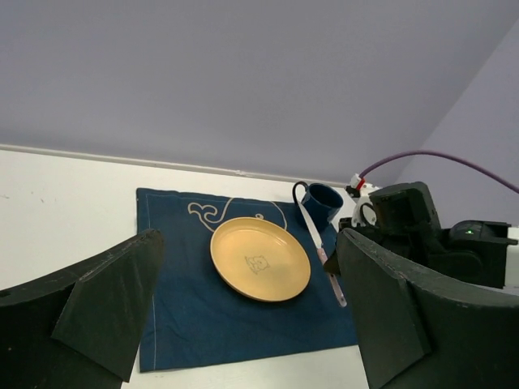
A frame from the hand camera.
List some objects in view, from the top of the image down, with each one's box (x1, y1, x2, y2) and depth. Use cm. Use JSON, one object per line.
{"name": "dark blue mug", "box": [292, 182, 344, 232], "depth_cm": 77.1}
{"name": "dark blue cloth placemat", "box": [137, 189, 357, 371], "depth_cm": 47.8}
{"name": "yellow plate", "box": [211, 217, 311, 301], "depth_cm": 61.6}

